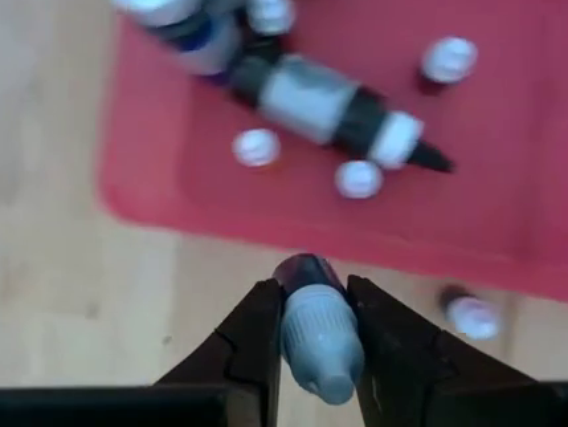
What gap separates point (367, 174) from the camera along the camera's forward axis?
8.68 inches

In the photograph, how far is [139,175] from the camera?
0.26 m

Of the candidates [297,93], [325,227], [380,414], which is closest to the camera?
[380,414]

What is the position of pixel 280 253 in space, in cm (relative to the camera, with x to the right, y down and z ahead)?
(-0.3, 2.3, 24.6)

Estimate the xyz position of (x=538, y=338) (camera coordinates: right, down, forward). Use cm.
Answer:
(13.5, 6.7, 23.1)

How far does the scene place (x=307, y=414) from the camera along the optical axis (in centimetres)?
24.7

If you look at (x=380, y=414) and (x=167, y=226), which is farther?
(x=167, y=226)

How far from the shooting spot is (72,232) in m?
0.26

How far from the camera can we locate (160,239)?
256 mm

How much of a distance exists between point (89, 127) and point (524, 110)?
24.8 centimetres

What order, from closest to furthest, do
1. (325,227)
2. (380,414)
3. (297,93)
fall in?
(380,414)
(297,93)
(325,227)

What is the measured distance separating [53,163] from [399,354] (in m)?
0.26

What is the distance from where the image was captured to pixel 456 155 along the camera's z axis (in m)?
0.23

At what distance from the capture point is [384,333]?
0.07 m

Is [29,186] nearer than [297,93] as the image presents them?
No

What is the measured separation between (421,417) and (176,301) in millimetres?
213

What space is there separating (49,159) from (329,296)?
239 millimetres

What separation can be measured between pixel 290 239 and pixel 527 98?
14.5cm

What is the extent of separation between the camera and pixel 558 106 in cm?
22.5

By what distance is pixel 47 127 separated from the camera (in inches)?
10.34

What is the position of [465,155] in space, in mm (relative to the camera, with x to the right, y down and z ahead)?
(96, -31, 232)

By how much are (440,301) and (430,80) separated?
0.12 metres
